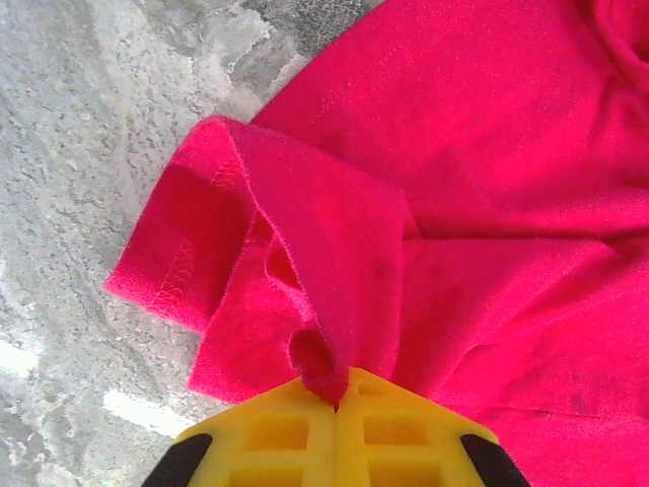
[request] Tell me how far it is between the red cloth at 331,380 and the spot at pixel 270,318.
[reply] Roughly 6.1 centimeters
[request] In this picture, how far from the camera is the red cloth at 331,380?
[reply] Roughly 7.5 centimeters
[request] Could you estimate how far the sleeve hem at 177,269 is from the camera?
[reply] Roughly 12.2 centimeters
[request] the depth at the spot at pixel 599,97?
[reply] Roughly 17.2 centimeters
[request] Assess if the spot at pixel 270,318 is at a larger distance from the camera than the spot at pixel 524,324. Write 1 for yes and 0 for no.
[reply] 0
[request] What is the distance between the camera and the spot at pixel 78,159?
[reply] Roughly 11.1 centimeters
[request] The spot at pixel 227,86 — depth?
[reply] Roughly 12.2 centimeters
